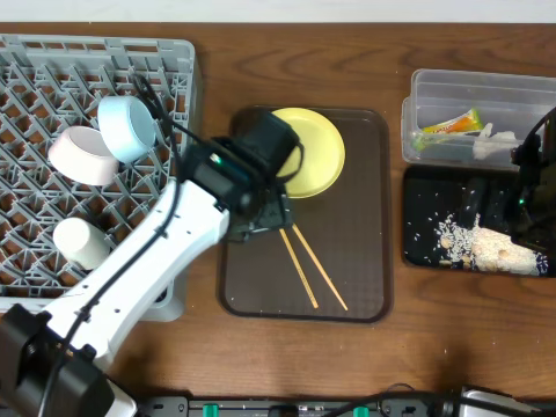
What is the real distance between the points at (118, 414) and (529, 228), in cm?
53.3
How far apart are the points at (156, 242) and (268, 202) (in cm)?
24.8
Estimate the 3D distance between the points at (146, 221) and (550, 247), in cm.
49.4
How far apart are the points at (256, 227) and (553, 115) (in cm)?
36.3
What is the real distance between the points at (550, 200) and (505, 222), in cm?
12.6
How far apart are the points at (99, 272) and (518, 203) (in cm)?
47.8
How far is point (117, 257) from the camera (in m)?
0.45
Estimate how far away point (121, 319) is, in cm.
43.0
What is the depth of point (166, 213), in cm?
47.6
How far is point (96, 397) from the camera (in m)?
0.43
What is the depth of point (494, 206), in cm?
65.5
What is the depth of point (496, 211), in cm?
65.4
